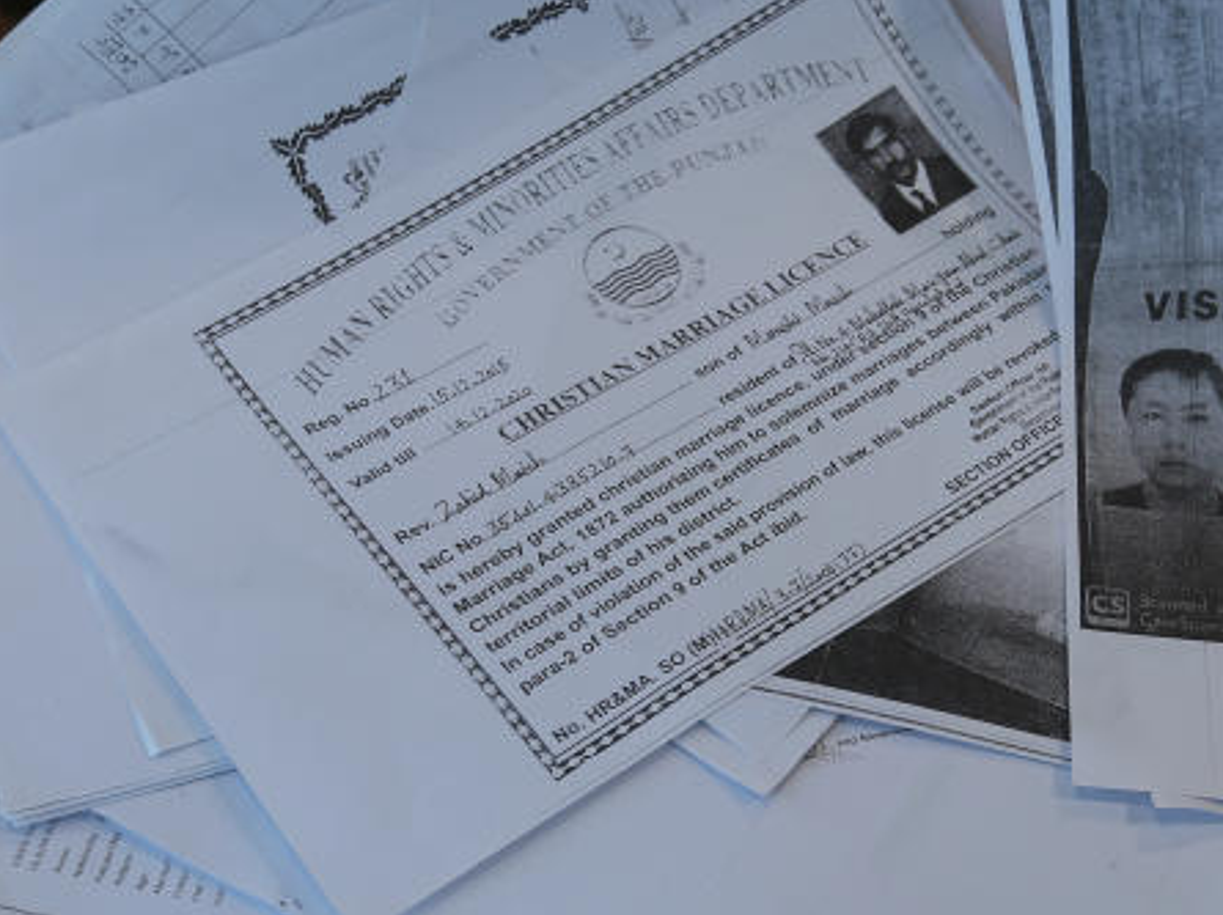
Prompt: How far off is the white paper sheet at pixel (551, 416) from whoever took this picture? Give it in m.
Response: 0.716

Prompt: How far off is the surface at (191, 487) from whoever took this picture? Give it in m.
Response: 0.698

Prompt: In three-dimensional space, how far apart are the surface at (267, 421) and the white paper sheet at pixel (551, 416)? Give it in m.
Response: 0.079

Prompt: How far does the surface at (267, 421) lie from the point of view of this shot? Give it in m.
Response: 0.707

Prompt: what is distance between the surface at (191, 487) and the surface at (267, 292)
Give it in m.
Response: 0.062

